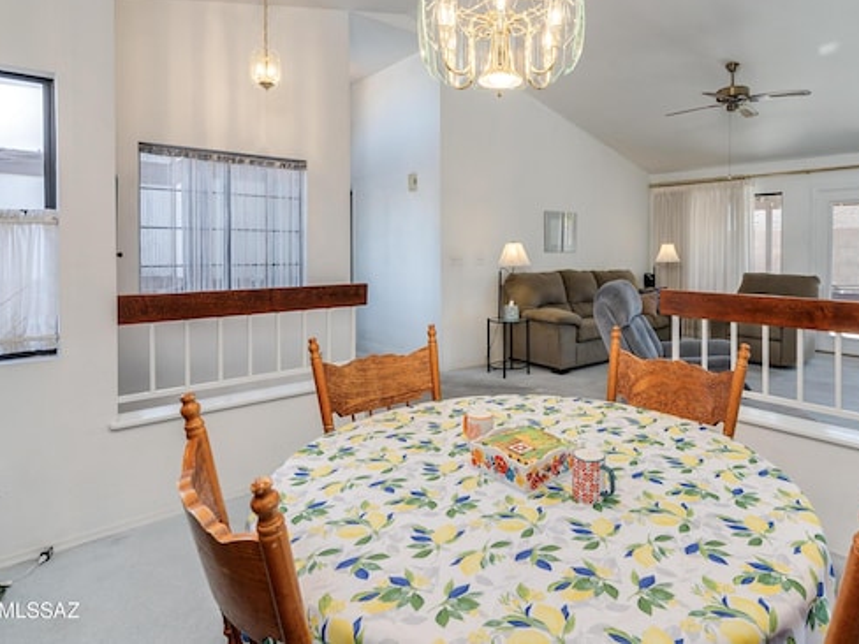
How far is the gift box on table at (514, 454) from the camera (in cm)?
118.9
